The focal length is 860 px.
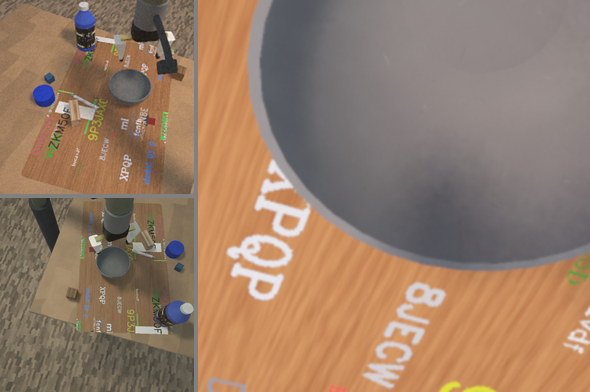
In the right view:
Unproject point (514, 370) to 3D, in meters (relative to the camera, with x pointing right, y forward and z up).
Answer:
(0.050, 0.358, -0.072)

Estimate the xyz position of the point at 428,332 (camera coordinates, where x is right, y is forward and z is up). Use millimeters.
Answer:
(14, 344, -54)

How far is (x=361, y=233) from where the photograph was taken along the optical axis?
0.242 meters

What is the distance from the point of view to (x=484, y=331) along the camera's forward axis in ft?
1.126

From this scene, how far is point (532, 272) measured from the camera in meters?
0.323

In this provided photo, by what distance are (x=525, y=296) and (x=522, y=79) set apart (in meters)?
0.100

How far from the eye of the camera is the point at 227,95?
0.904 ft

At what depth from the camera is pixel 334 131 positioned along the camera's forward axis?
0.250m

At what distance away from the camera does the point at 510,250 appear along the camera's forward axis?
0.252 meters

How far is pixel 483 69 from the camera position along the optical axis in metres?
0.264

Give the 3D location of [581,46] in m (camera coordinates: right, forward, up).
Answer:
(0.056, 0.258, 0.045)

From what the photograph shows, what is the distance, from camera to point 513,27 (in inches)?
10.06

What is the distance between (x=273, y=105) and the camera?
22.3 cm
